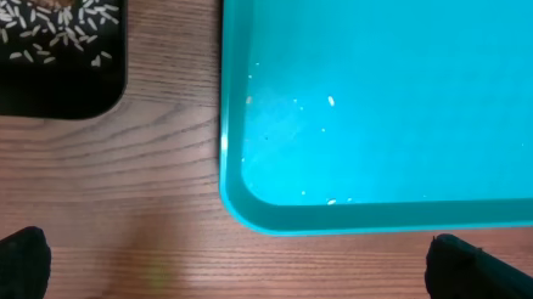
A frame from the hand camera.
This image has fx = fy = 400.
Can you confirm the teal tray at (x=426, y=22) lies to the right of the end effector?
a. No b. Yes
b
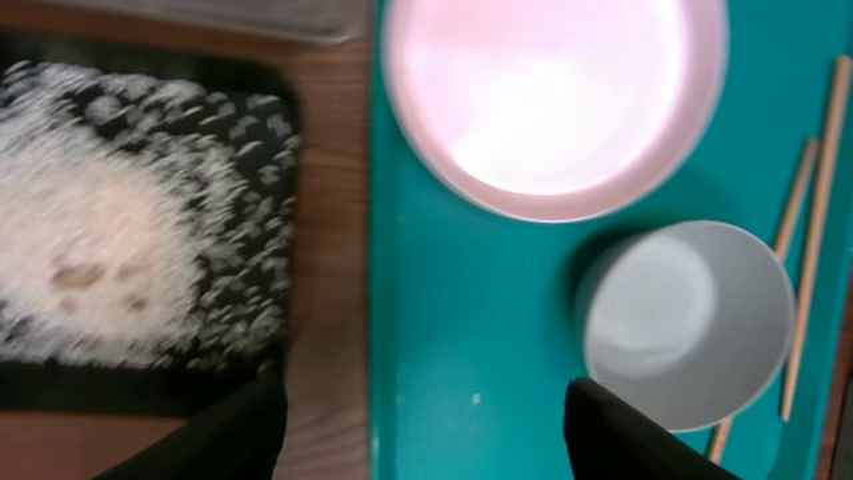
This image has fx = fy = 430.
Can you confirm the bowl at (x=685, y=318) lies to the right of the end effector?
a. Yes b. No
a
